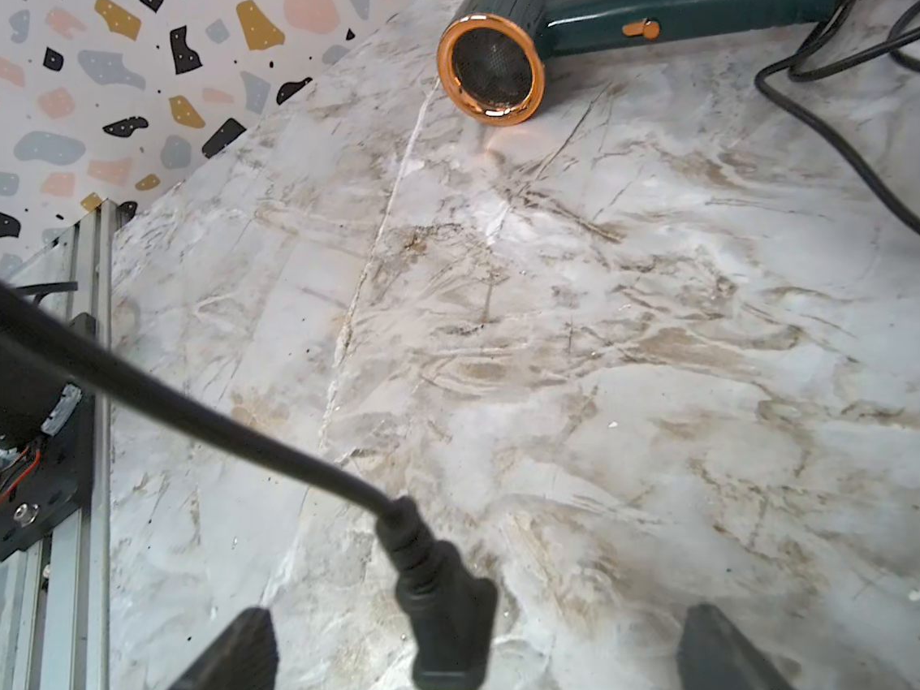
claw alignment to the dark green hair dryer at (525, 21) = 2.6 cm to the right, 9.3 cm up
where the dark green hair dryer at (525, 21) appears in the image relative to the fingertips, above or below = above
